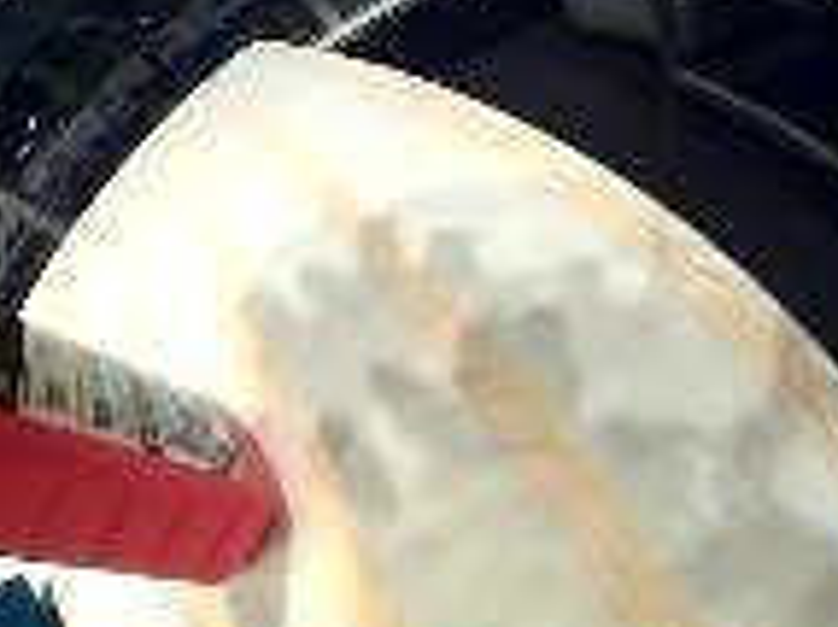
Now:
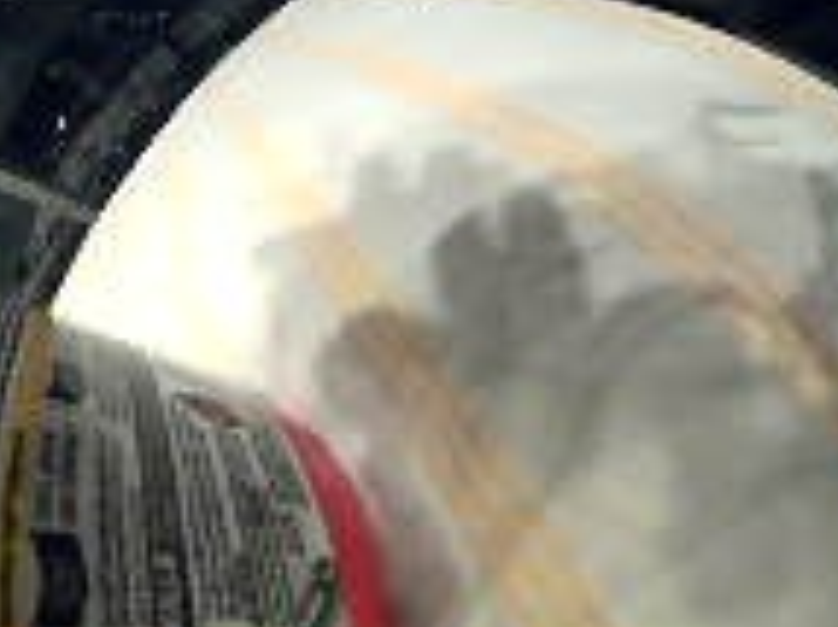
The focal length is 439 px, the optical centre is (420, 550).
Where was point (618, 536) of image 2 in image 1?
[346, 452]
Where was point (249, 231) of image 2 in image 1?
[181, 274]
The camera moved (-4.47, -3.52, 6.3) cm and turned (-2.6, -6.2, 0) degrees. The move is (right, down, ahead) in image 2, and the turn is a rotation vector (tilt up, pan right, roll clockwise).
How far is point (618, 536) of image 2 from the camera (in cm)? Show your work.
Match in image 1: (346, 452)
Lens distortion: too large to triangulate
Depth by eye ≈ 7.6 cm
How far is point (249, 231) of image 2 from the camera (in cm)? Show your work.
Match in image 1: (181, 274)
Lens distortion: too large to triangulate
Depth by eye ≈ 15.9 cm
